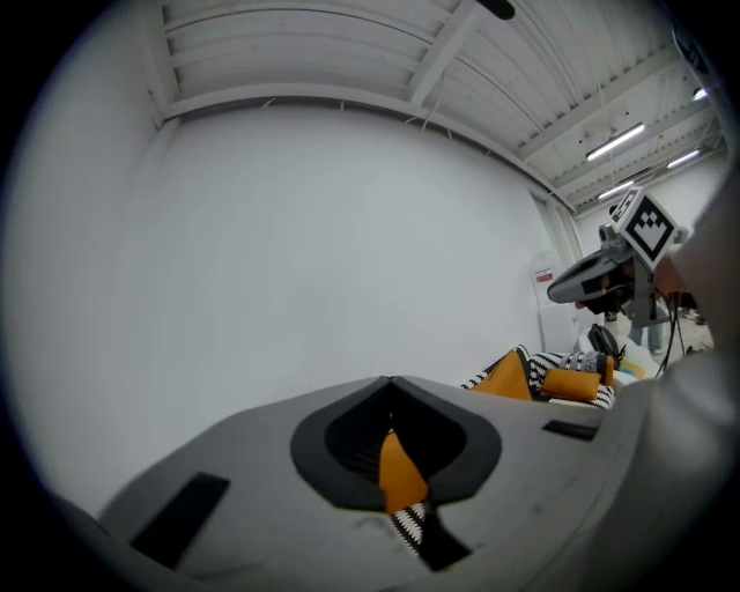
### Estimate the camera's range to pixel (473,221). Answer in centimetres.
About 113cm.

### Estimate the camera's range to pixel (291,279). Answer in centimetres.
About 68cm.

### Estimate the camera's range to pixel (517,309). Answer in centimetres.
About 112cm.

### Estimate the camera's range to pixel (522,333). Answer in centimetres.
About 109cm.

